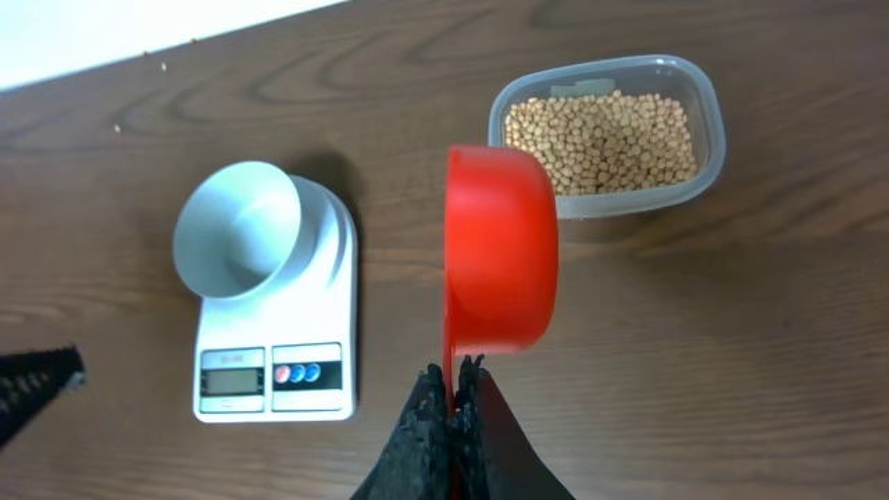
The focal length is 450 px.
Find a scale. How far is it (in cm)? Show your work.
Pixel: (275, 331)
Edges: (265, 164), (265, 421)
Apparent size = 421 - 164 = 257 px
Real size ≈ 21.9 cm
Distance = focal length × real size / apparent size = 450 × 21.9 / 257 = 38.3 cm
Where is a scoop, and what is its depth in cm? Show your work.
Pixel: (502, 229)
Edges: (445, 271), (556, 273)
Apparent size = √((556 - 445)² + (273 - 271)²) = 111 px
Real size ≈ 2.4 cm
Distance = focal length × real size / apparent size = 450 × 2.4 / 111 = 9.7 cm
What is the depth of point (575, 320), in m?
0.359
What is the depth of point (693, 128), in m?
0.328
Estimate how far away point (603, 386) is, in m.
0.340
